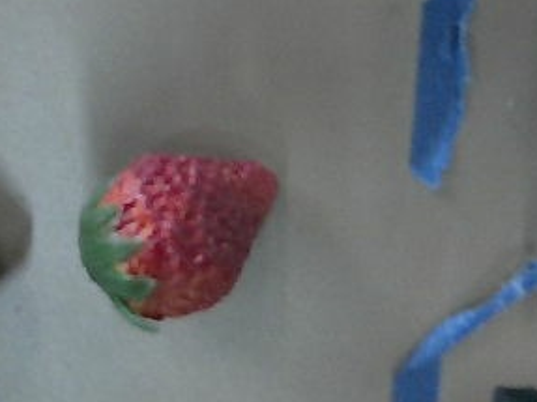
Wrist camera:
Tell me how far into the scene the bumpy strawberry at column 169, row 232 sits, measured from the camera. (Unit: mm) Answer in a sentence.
Its depth is about 155 millimeters.
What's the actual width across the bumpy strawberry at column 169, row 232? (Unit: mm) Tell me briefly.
Best guess: 38 millimeters.
